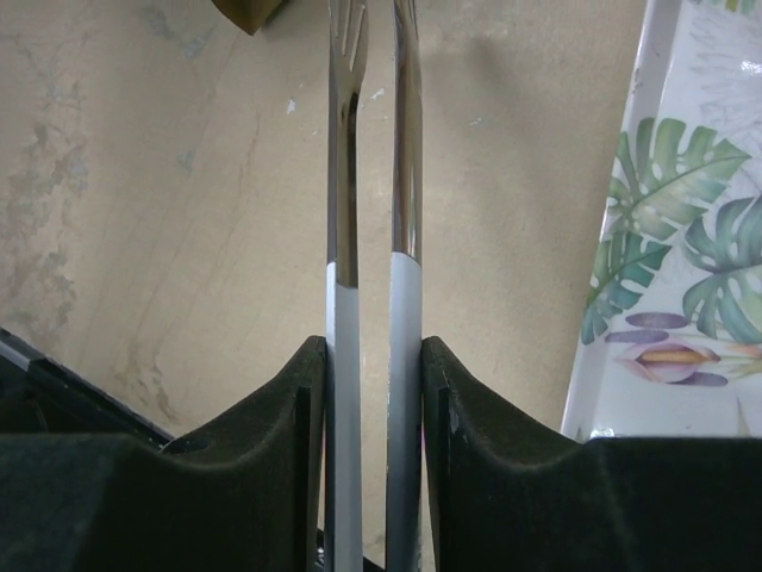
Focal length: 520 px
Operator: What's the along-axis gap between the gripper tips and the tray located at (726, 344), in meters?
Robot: 0.03
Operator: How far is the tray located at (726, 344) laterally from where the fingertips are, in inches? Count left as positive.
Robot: -5
